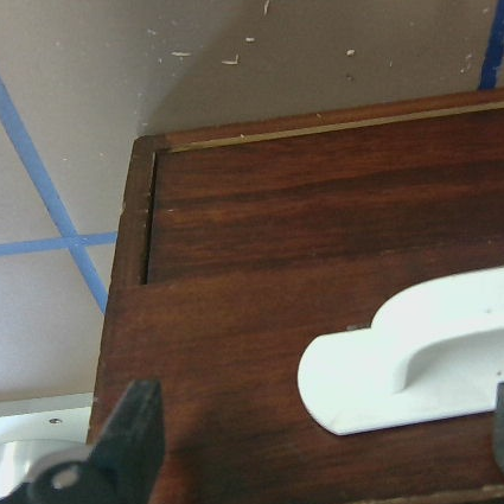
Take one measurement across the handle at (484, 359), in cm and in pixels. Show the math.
Physical size ~ 3.9 cm
Endpoints: (471, 273), (493, 409)
Size in pixels = sqrt((493 - 471)**2 + (409 - 273)**2) = 138 px
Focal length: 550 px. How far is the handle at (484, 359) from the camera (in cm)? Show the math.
Depth = focal length * physical size / size in pixels = 550 * 3.9 / 138 = 15.5 cm
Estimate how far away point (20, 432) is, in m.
0.495
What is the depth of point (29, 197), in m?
0.311
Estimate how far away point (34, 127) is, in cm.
27.7
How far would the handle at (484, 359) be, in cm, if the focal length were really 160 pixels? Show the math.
Depth = focal length * physical size / size in pixels = 160 * 3.9 / 138 = 4.5 cm
